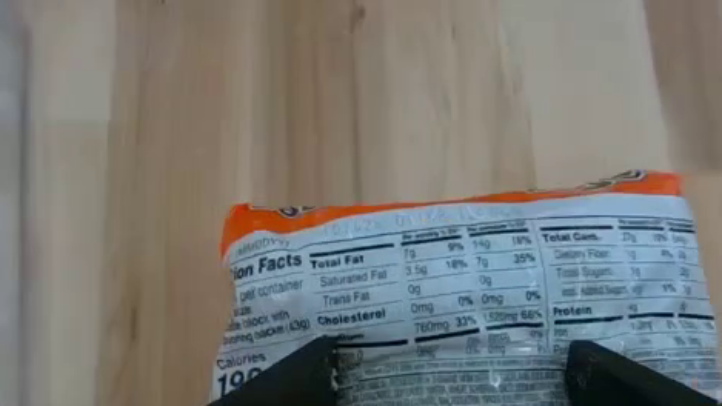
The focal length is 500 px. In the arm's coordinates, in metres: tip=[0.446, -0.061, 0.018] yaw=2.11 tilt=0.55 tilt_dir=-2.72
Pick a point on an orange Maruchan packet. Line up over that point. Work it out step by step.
Orange Maruchan packet: pixel (465, 305)
Spot straight below the gripper: (458, 362)
Error right in the image ≈ 0.001 m
Error up in the image ≈ 0.012 m
Image right, in the arm's axes = (cos(yaw), sin(yaw)) = (cos(2.11), sin(2.11)) = (-0.513, 0.858)
Image up, in the arm's axes = (-sin(yaw), cos(yaw)) = (-0.858, -0.513)
Move = error right * image right + error up * image up = 0.001 * (-0.513, 0.858) + 0.012 * (-0.858, -0.513) = (-0.011, -0.005) m
Goal = tip + move = (0.446, -0.061) + (-0.011, -0.005) = (0.435, -0.066) m
Length of the move = sqrt((-0.011)^2 + (-0.005)^2) = 0.012 m
Already lined up (within 0.02 m)? 0.012 < 0.02, so yes
